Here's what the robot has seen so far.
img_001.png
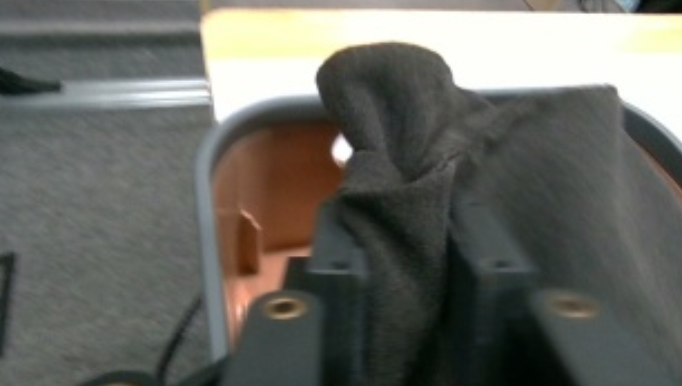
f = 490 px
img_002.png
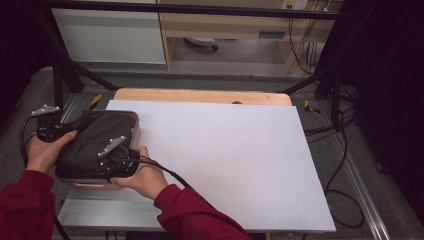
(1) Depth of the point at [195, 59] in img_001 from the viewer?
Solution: 50.5 in
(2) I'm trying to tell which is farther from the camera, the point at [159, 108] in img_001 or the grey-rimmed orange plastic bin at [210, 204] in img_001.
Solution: the point at [159, 108] in img_001
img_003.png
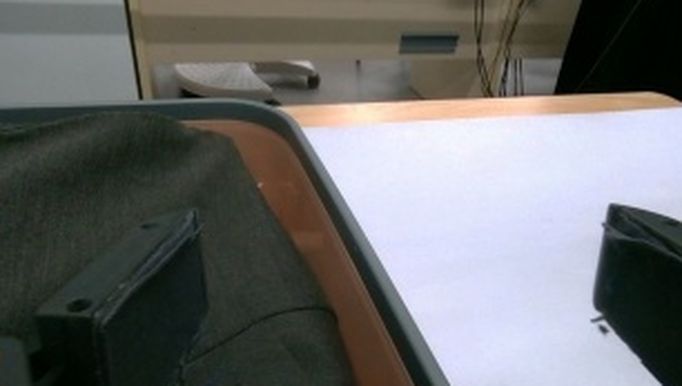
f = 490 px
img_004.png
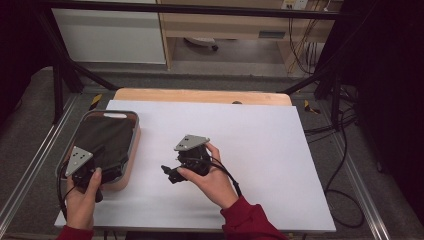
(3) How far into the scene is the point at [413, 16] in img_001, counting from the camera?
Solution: 17.2 in
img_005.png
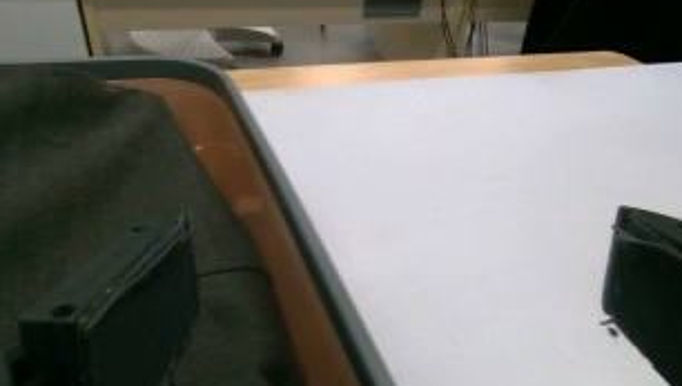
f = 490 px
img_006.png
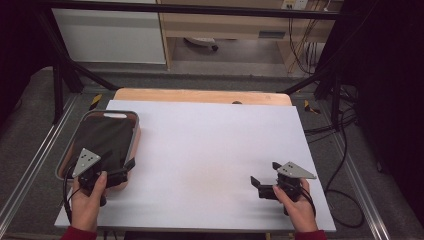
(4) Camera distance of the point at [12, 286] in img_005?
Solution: 5.6 in
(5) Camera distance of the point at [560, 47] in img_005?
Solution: 58.1 in
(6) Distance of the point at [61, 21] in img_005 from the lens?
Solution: 48.3 in
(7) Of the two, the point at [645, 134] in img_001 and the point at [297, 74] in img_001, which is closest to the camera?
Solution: the point at [645, 134] in img_001
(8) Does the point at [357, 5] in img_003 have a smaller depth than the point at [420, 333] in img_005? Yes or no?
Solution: no
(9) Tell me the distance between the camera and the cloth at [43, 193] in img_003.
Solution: 6.7 in
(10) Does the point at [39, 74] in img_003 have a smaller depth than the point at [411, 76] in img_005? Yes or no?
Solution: no
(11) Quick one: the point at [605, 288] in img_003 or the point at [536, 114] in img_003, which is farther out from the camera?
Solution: the point at [536, 114] in img_003
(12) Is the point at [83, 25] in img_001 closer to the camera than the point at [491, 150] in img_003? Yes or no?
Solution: no
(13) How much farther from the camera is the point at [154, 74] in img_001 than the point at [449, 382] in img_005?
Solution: 39.7 in
